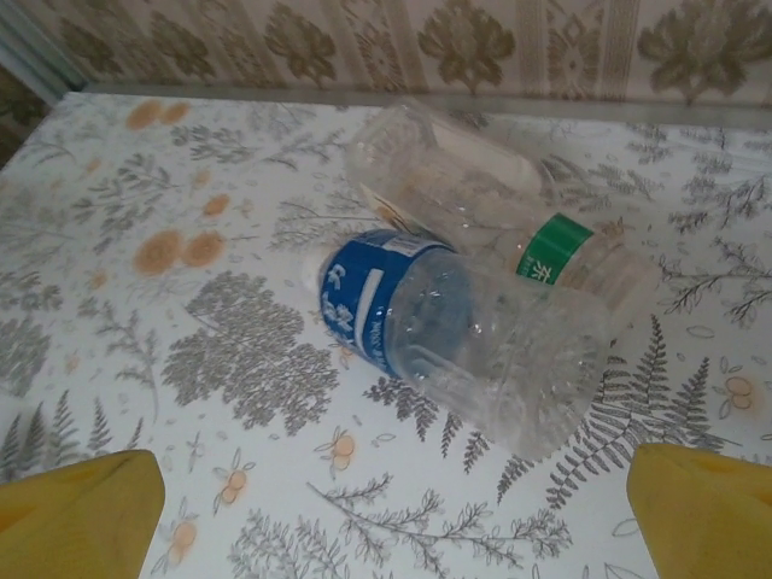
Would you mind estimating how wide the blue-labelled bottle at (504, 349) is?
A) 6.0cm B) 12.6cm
A
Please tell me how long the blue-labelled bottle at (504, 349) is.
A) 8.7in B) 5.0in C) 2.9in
B
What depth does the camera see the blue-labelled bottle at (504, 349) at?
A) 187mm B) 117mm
A
